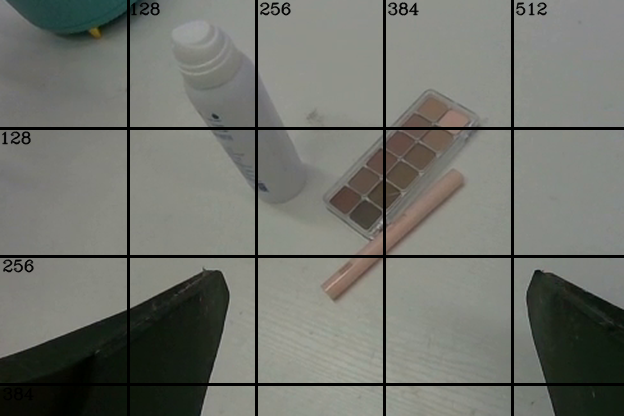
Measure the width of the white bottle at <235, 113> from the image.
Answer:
4.2cm
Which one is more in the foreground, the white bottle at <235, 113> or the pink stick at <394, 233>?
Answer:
The white bottle
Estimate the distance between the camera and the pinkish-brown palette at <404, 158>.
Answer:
38.7cm
